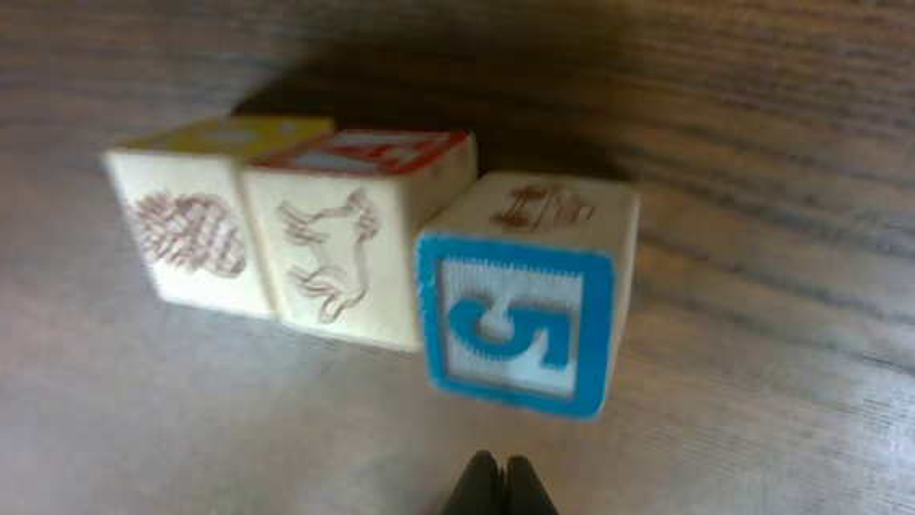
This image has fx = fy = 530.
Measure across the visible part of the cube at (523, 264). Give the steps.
True size ≈ 4.1 cm
Endpoints: (505, 402), (536, 174)
Apparent size = √((536 − 505)² + (402 − 174)²) = 230 px
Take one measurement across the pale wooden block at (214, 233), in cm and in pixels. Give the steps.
True size ≈ 3.9 cm
Endpoints: (213, 308), (218, 119)
Apparent size = √((218 − 213)² + (308 − 119)²) = 189 px
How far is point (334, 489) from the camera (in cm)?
17.4
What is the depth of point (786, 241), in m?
0.090
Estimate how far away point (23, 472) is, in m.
0.258
